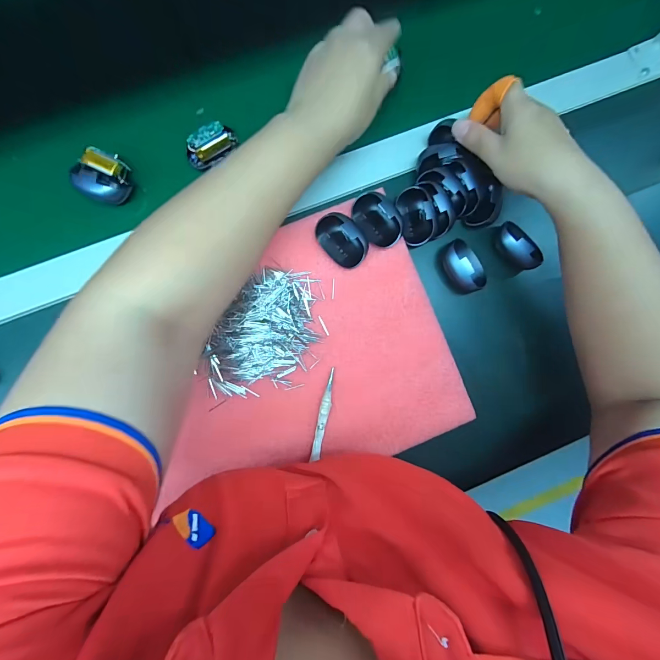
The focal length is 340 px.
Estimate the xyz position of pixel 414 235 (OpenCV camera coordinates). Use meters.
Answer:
(0.091, -0.103, 0.364)

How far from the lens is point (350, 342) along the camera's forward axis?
0.353 metres

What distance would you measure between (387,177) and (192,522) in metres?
0.356

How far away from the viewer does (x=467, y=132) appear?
32.2 cm

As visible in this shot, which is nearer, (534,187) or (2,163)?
(534,187)

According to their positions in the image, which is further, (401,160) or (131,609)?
(401,160)

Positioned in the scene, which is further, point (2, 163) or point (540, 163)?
point (2, 163)

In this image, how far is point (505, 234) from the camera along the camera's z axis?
1.162ft

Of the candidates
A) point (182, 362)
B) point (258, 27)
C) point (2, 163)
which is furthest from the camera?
point (2, 163)

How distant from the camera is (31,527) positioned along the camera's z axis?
13.3 centimetres

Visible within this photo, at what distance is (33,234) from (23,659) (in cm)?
91.0

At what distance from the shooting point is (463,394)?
361mm

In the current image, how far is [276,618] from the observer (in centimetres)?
16.5

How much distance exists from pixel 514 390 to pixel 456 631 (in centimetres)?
28.0

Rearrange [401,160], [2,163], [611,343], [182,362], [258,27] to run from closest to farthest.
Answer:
1. [182,362]
2. [611,343]
3. [401,160]
4. [258,27]
5. [2,163]

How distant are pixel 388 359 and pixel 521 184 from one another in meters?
0.201

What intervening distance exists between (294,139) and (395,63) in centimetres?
15.9

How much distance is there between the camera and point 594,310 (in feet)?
0.949

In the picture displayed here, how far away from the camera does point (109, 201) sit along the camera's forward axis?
333 millimetres

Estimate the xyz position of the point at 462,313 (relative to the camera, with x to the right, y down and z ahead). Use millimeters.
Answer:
(149, -18, 378)

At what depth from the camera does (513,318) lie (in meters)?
0.381

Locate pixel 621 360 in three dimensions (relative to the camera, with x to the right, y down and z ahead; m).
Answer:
(0.240, 0.025, 0.277)

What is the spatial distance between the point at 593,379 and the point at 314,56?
0.382m
